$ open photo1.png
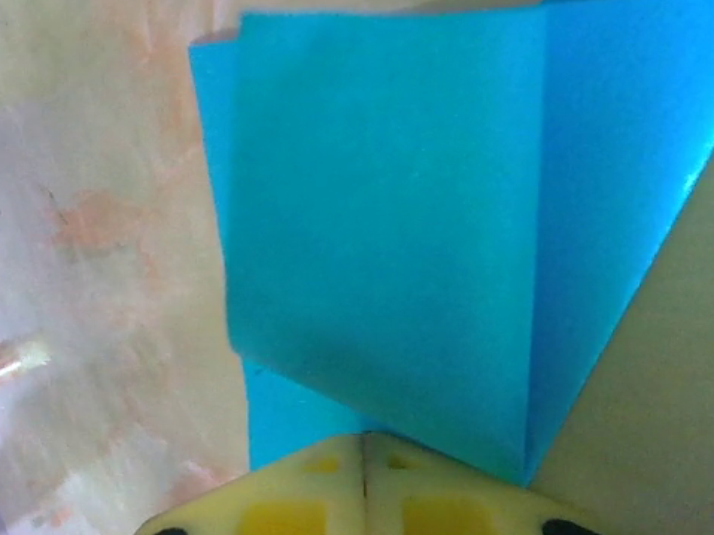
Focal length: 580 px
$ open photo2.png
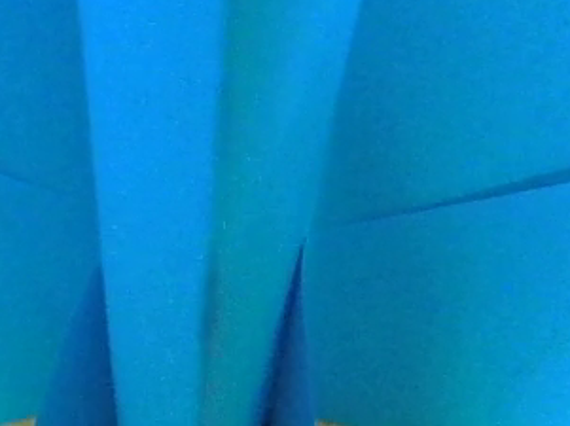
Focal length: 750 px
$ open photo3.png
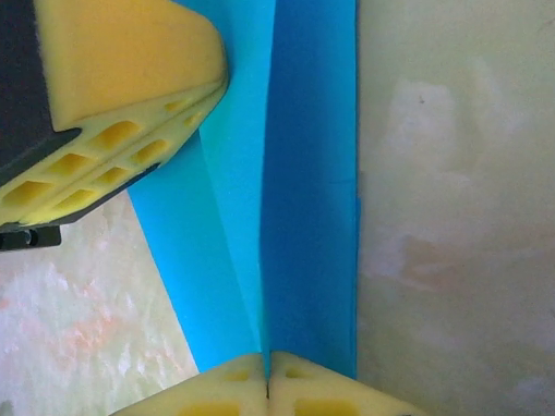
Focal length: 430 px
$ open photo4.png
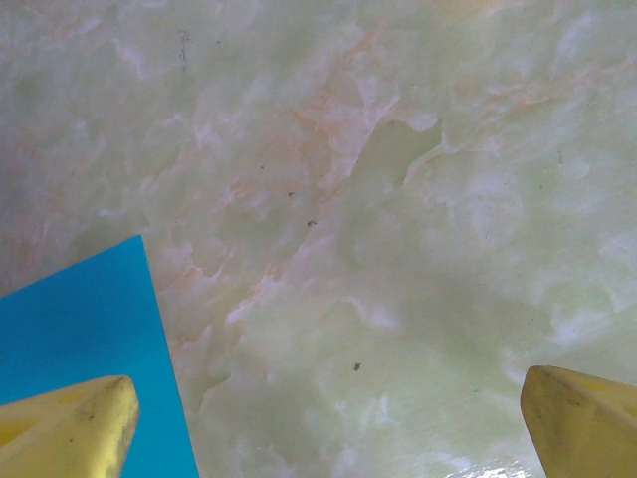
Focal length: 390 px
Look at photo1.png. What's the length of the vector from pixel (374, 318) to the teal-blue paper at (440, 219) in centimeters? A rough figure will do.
About 2cm.
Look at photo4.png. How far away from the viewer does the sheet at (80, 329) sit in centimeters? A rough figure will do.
About 23cm.
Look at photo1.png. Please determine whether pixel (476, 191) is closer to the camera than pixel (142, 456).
Yes.
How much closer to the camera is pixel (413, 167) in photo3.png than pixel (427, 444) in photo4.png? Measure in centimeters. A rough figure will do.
9cm.
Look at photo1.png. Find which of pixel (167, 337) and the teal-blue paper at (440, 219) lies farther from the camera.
Pixel (167, 337).
